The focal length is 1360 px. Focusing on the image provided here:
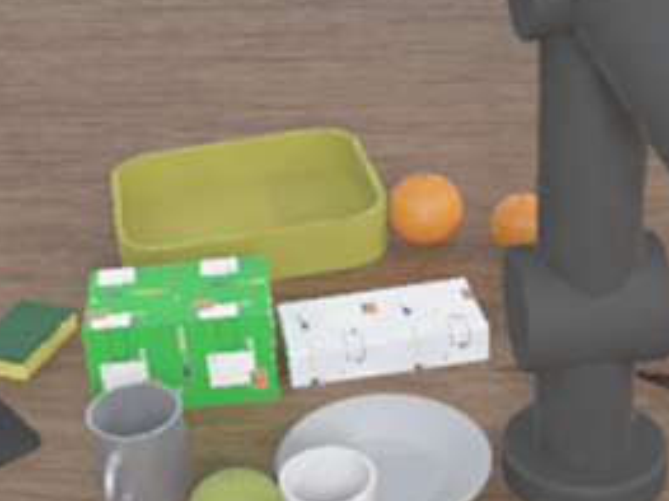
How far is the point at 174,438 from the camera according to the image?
1.096m

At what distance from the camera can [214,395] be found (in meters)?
1.233

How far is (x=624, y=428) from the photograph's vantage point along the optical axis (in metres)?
1.071

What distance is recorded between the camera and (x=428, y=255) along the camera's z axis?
1.448 meters

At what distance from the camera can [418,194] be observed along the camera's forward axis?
1.429m

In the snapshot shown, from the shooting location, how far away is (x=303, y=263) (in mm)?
1424

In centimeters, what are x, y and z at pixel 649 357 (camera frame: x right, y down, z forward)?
(23.2, 7.9, 102.8)

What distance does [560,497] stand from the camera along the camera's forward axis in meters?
1.062

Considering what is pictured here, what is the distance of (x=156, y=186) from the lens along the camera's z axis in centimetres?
160.6

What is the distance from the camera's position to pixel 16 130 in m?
1.819

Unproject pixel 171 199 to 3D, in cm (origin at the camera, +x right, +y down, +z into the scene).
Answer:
(-19.3, -6.0, 159.9)
